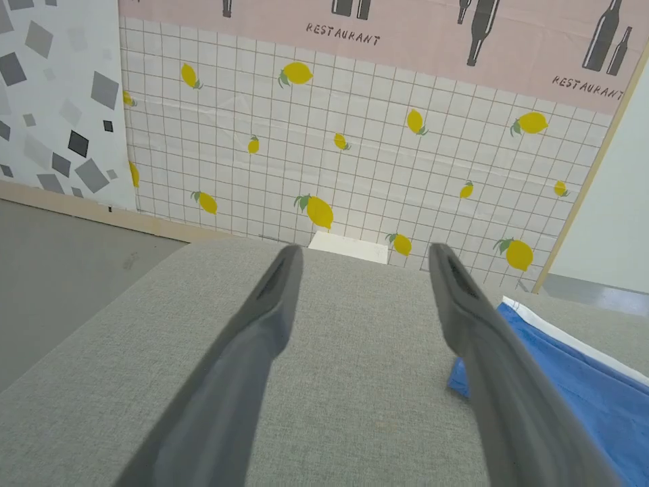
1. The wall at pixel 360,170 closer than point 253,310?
no
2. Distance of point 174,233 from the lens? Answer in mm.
1083 mm
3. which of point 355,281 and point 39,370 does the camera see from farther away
point 355,281
